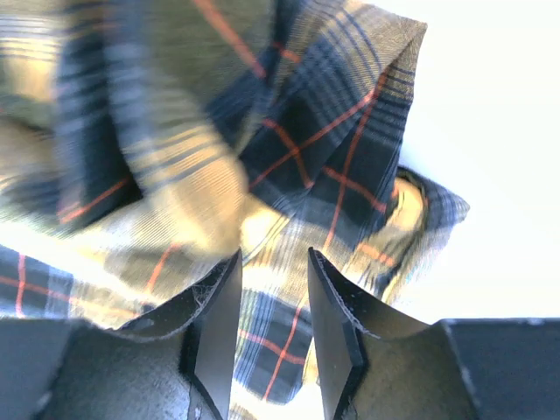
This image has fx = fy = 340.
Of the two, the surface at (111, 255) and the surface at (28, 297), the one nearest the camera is the surface at (111, 255).
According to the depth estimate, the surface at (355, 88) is 13.6 cm from the camera.
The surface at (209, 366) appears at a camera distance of 7.9 cm.
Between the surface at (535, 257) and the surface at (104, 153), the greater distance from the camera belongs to the surface at (535, 257).
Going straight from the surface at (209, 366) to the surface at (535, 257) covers 16.6 cm.
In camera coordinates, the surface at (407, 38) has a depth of 12.5 cm.
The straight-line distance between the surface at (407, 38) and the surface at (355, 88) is 2.5 cm.
